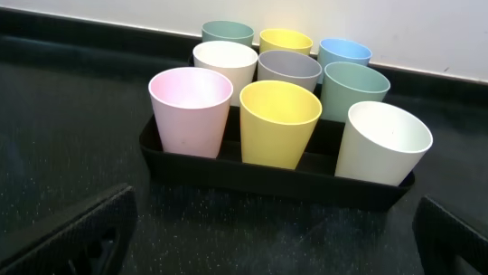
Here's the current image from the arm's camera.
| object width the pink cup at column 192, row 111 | 6.7cm. |
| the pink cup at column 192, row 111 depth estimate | 24.2cm. |
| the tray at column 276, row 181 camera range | 27.2cm. |
